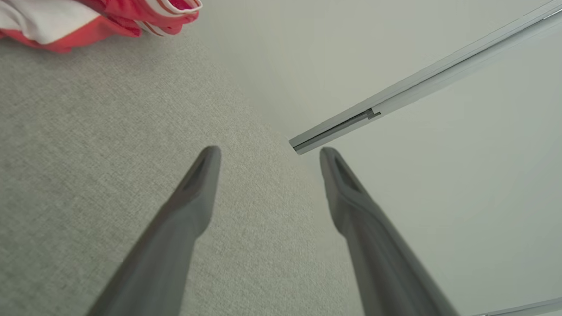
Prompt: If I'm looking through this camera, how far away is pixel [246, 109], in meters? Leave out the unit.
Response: 0.374

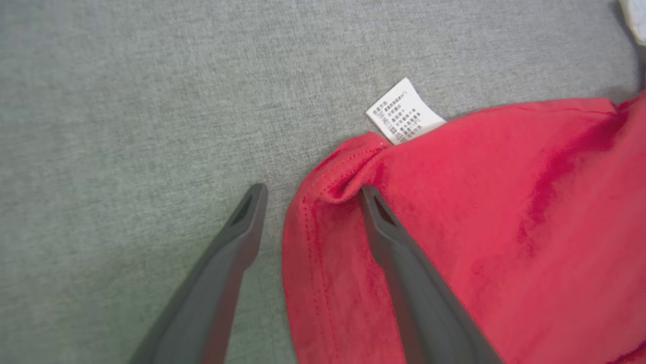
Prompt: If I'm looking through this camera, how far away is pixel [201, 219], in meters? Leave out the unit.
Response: 0.095

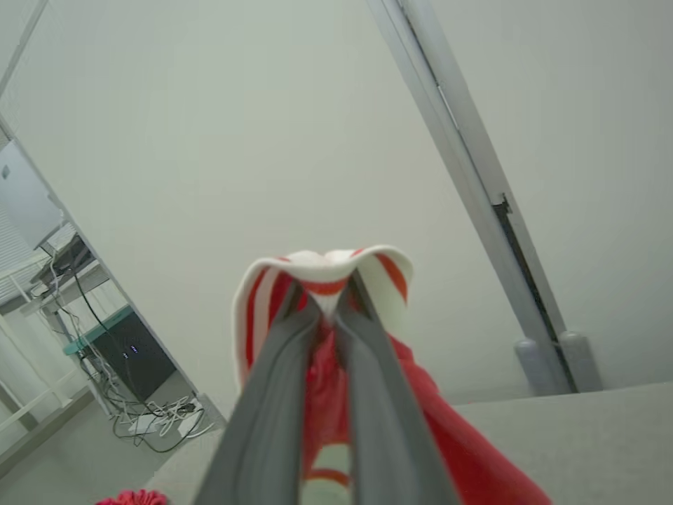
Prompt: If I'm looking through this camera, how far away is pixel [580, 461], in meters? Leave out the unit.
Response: 0.245

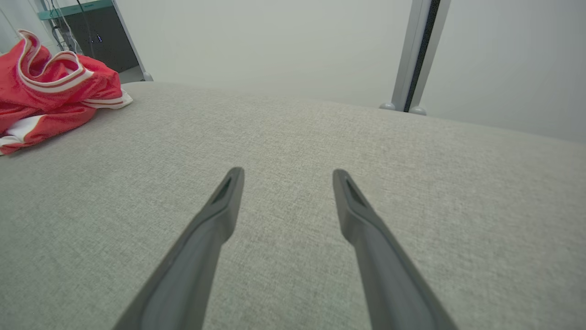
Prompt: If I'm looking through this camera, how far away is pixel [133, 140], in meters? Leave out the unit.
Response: 0.262

